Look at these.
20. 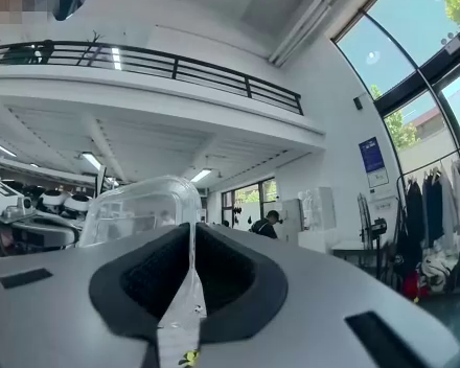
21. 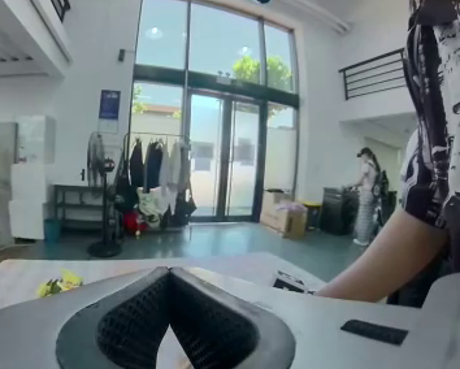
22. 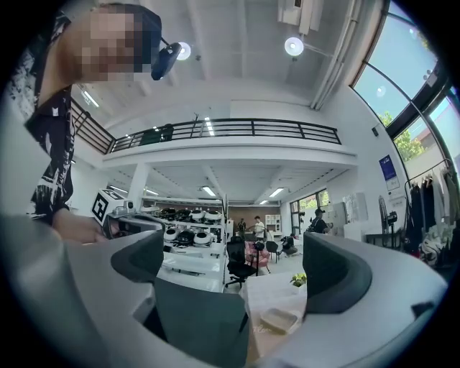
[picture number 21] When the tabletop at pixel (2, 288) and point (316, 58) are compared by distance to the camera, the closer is the tabletop at pixel (2, 288).
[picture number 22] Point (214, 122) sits 9.7 ft from the camera.
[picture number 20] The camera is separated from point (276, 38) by 11.7 ft.
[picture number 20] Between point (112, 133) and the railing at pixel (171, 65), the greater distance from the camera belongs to point (112, 133).
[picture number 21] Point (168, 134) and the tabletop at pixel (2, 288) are 10.9 ft apart.
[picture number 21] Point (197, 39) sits 11.1 ft from the camera.
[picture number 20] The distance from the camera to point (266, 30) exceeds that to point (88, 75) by 7.2 ft.
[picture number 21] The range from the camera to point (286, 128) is 15.3 ft.
